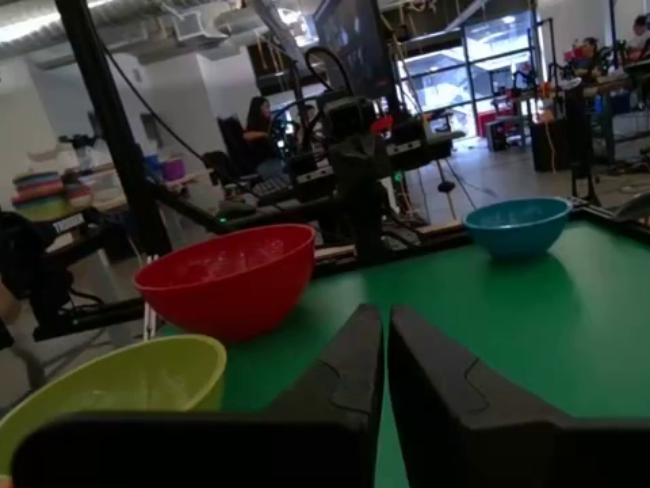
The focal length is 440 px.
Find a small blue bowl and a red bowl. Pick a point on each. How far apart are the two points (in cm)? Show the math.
Small blue bowl: pixel (531, 228), depth ≈ 58.1 cm
Red bowl: pixel (224, 286), depth ≈ 50.8 cm
Gap in the image plane ≈ 39.3 cm
Depth gap = 58.1 − 50.8 = 7.3 cm
Total distance = √(gap in the image plane² + depth gap²) = √(39.3² + 7.3²) = 40.0 cm
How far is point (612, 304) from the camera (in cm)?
46.7
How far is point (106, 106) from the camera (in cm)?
70.4
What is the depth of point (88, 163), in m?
2.45
